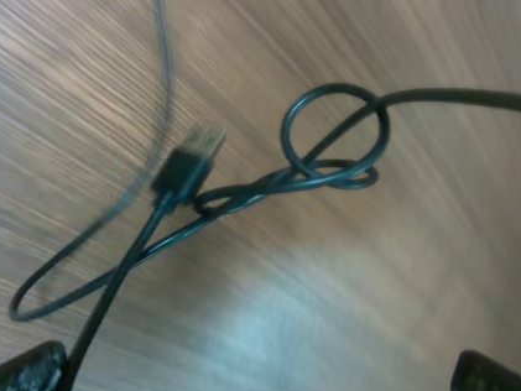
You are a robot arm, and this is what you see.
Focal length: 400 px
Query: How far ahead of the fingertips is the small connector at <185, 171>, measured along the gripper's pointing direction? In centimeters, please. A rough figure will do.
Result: 15
